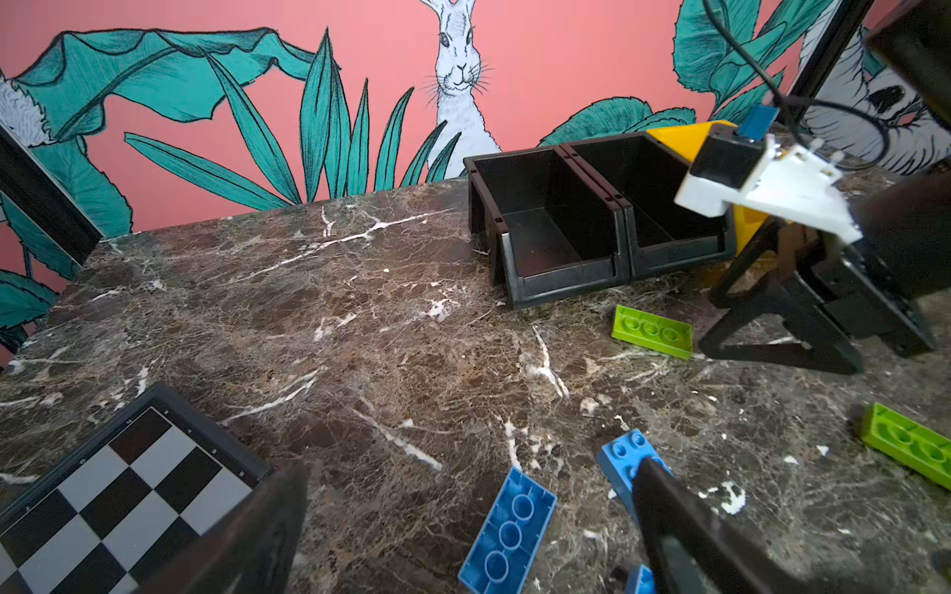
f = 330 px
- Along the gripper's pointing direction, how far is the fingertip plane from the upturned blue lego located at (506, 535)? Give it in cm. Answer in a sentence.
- Ignoring sideways offset, the upturned blue lego located at (506, 535) is ahead of the fingertips along the gripper's axis by 5.3 centimeters.
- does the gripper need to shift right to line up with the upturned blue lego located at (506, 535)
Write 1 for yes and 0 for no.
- 1
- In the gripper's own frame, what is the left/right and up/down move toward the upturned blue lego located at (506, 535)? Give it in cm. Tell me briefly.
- Go 2.6 centimeters to the right and 12.4 centimeters down.
